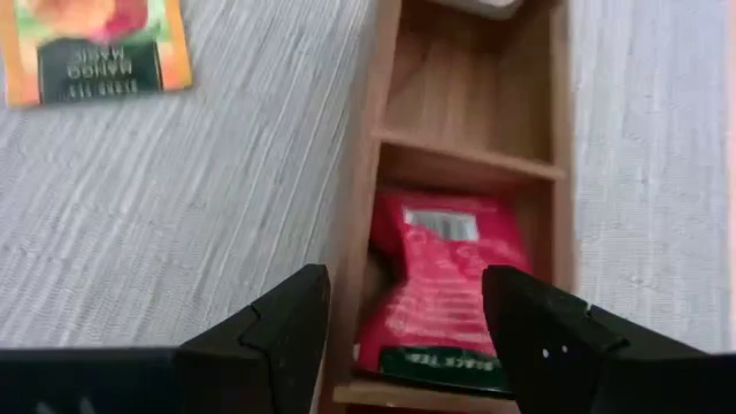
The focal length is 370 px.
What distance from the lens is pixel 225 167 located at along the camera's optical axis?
15.3 cm

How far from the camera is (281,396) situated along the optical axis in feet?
0.213

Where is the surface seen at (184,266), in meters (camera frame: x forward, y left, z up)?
(0.141, 0.071, -0.022)

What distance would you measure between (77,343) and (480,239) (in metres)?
0.147

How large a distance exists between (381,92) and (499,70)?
0.086m

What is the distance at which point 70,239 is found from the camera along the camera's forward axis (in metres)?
0.135

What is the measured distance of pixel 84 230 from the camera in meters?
0.136

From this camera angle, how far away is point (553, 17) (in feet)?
0.503

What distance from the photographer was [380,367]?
0.373ft

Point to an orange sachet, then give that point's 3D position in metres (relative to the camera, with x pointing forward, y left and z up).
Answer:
[99, 46], at (0.152, 0.113, 0.067)

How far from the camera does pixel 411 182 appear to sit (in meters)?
0.141

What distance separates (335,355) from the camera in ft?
0.330

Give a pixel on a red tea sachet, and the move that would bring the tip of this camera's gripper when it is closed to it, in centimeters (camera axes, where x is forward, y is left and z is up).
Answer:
[443,286], offset (1.7, -1.4, -0.8)

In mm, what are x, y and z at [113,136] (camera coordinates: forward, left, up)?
(146, 103, 29)

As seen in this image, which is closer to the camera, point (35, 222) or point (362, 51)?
point (35, 222)

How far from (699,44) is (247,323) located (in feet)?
1.013

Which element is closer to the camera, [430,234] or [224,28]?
[430,234]

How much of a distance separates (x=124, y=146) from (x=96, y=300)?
2.34 inches
